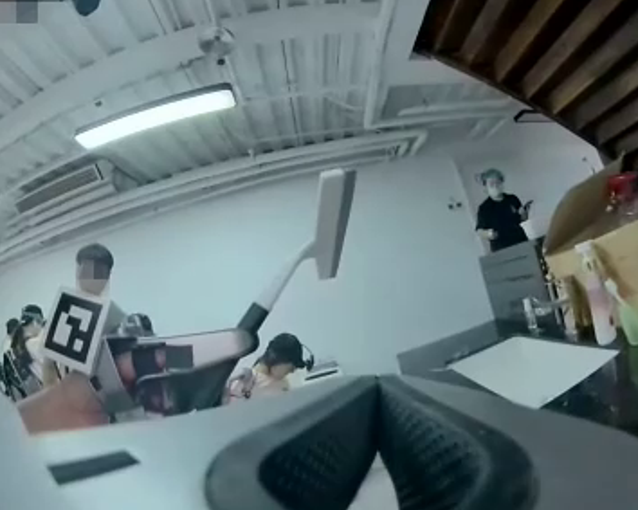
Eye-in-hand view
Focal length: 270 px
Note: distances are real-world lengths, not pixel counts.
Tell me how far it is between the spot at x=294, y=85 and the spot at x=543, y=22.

1.89 m

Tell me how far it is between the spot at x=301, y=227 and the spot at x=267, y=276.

0.61 m

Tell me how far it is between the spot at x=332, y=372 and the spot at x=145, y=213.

2.58 m

